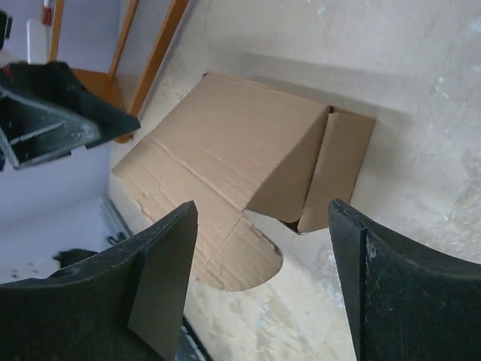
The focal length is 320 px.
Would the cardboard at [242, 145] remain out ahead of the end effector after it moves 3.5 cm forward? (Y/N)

Y

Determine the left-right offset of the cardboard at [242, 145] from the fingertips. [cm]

Left: 1.5 cm

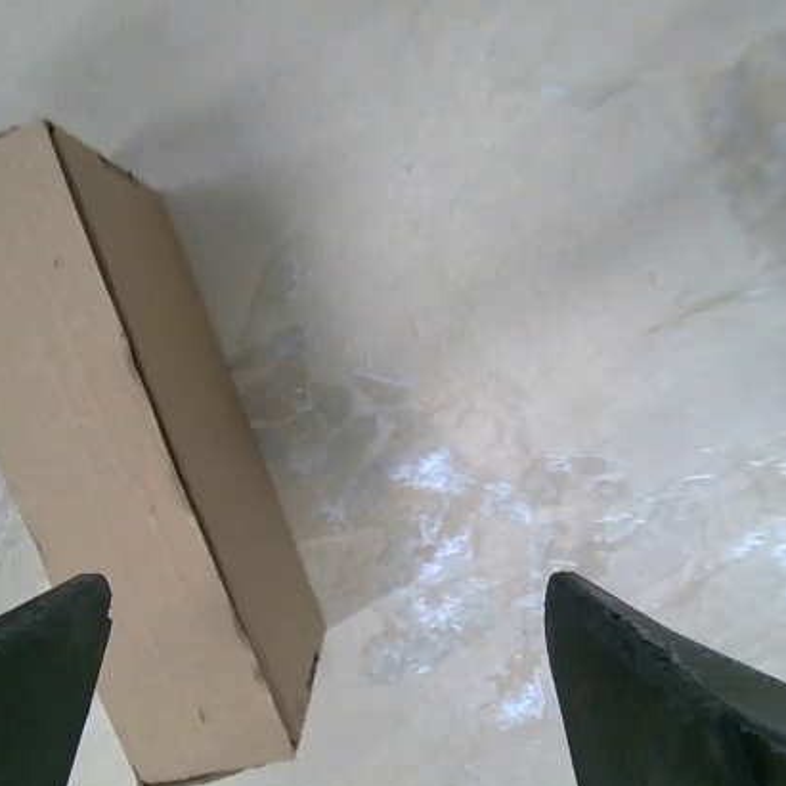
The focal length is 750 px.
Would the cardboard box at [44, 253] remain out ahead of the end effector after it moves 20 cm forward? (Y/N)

N

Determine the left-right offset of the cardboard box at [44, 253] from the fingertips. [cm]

Left: 7.2 cm

